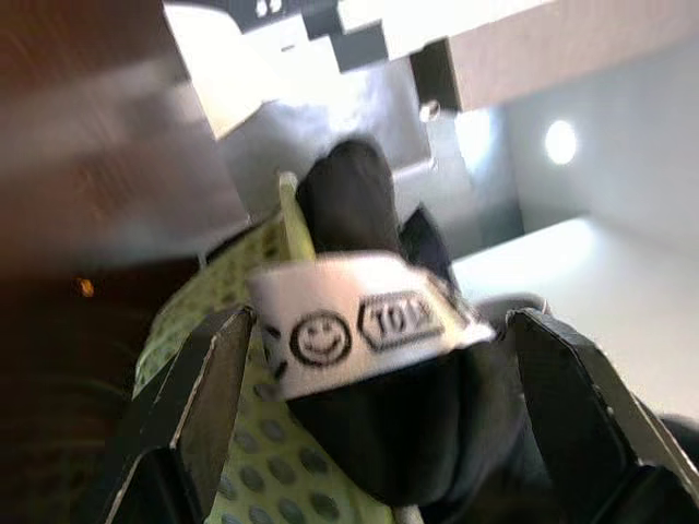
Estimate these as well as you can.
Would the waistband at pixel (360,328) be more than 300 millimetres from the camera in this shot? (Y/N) N
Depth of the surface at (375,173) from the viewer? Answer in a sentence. The surface at (375,173) has a depth from the camera of 19 centimetres.
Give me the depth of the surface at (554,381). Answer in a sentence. Relative to the camera, the surface at (554,381) sits at a depth of 9 centimetres.
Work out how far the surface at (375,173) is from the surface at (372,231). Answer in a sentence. Measured in 3D, the distance from the surface at (375,173) to the surface at (372,231) is 3 centimetres.
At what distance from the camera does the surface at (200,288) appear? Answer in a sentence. The surface at (200,288) has a depth from the camera of 24 centimetres.
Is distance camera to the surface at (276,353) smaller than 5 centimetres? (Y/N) N
